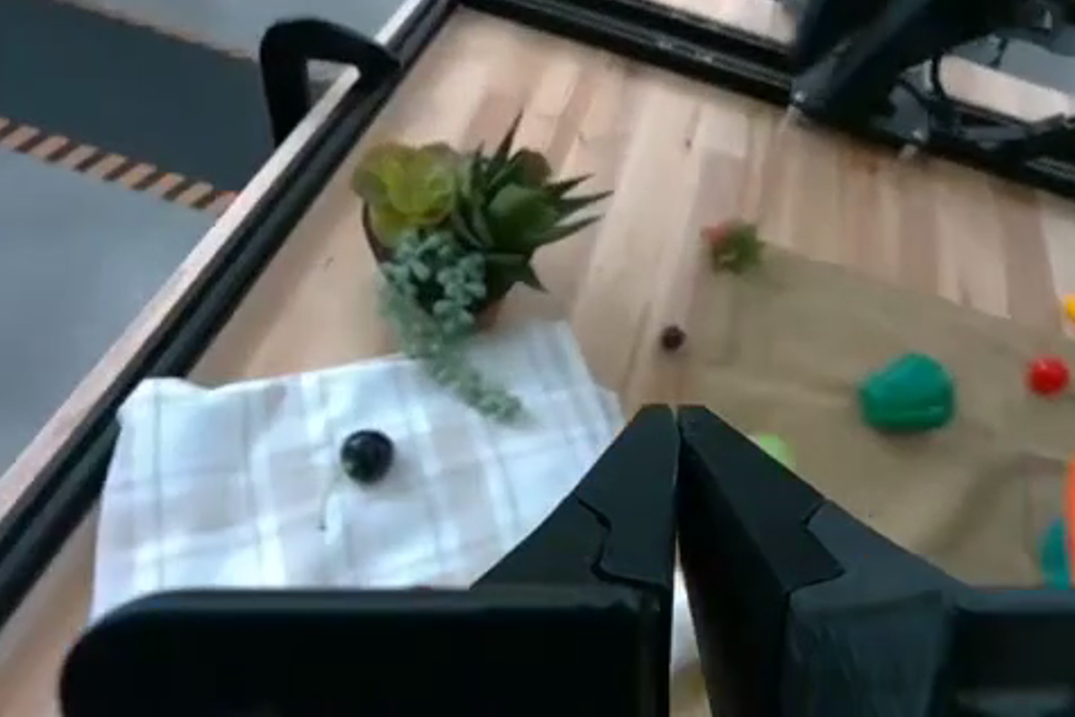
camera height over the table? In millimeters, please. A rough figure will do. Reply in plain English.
The lens's height over the table is 371 mm.
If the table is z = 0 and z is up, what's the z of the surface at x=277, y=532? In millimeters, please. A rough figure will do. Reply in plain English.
Measured up from the table, the surface at x=277, y=532 is at 23 mm.
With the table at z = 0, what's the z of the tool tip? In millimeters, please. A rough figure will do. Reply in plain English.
The fingertips are 277 mm off the table.
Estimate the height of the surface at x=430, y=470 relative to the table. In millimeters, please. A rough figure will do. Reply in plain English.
Relative to the table, the height of the surface at x=430, y=470 is 24 mm.
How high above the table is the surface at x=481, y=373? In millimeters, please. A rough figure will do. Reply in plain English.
The surface at x=481, y=373 is 20 mm above the table.
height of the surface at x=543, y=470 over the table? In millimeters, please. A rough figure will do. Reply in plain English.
Measured up from the table, the surface at x=543, y=470 is at 23 mm.
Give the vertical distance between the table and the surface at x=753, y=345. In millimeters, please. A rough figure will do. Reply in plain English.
The surface at x=753, y=345 is 0 mm above the table.
